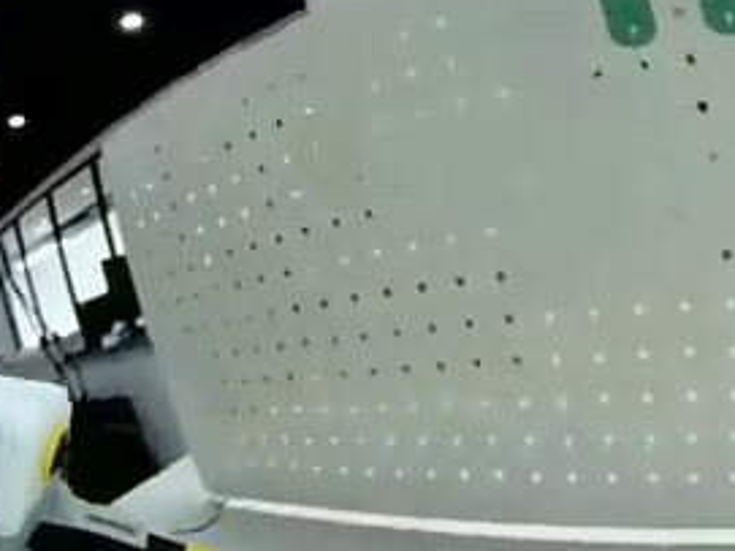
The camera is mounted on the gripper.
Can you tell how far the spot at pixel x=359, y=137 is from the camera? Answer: 13.9 in
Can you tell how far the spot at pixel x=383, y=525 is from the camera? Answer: 16.3 in
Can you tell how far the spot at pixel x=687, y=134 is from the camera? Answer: 9.9 in
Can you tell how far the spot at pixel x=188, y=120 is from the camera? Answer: 16.9 in
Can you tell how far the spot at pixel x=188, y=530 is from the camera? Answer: 19.1 in
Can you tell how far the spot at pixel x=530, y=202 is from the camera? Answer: 12.0 in
